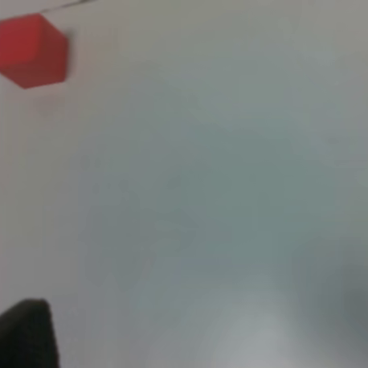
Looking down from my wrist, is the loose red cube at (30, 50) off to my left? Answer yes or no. Yes.
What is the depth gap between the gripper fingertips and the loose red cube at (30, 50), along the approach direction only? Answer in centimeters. ~27.8 cm.
